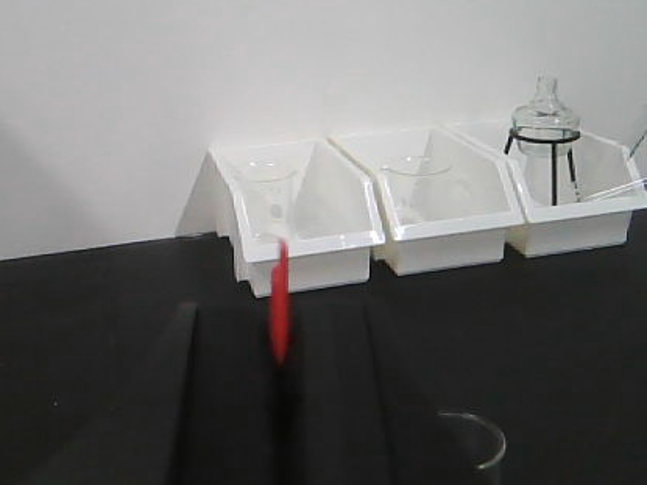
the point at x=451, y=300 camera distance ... 0.808 metres
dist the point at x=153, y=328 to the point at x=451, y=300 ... 0.303 metres
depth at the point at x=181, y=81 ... 0.916 metres
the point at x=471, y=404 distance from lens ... 0.647 metres
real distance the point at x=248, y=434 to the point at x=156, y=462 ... 0.014 metres
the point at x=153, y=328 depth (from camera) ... 0.768 metres
